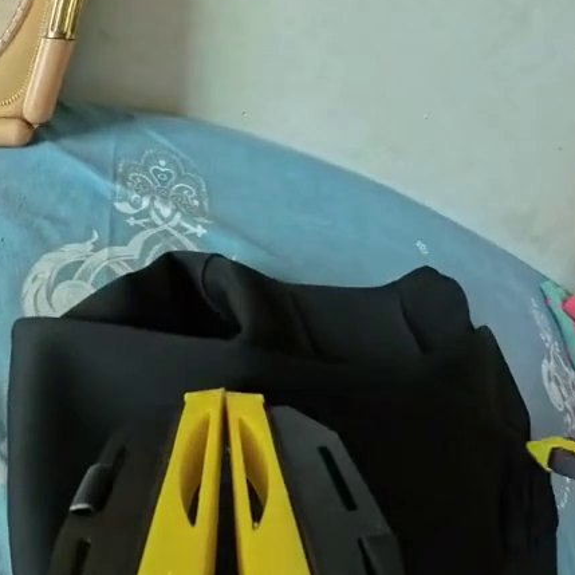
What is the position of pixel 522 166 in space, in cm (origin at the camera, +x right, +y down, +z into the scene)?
(44.9, -25.8, 66.3)

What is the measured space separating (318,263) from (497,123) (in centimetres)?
45.4

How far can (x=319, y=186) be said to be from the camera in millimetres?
535

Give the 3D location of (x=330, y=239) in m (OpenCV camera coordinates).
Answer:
(0.052, -0.059, 0.465)

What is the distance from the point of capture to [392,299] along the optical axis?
0.371m

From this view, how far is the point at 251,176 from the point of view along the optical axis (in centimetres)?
47.6

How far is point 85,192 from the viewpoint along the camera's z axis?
344 mm

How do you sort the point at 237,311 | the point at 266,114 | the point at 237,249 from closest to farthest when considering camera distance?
1. the point at 237,311
2. the point at 237,249
3. the point at 266,114

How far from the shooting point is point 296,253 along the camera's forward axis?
419 millimetres

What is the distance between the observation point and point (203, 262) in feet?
0.913

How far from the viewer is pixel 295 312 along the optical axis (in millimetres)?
297

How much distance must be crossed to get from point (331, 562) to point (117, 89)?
574mm

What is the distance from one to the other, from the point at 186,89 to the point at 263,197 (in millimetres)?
204

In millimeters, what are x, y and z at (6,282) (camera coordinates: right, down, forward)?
(-222, -19, 252)

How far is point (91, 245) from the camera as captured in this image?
1.015 feet

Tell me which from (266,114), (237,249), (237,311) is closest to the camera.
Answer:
(237,311)

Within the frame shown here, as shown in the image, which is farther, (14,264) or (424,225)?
(424,225)

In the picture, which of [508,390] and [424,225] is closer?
[508,390]

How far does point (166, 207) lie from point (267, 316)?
185 millimetres

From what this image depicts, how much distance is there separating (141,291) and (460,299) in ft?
1.042

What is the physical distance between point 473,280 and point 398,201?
0.178m

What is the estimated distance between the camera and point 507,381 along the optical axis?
0.416 metres
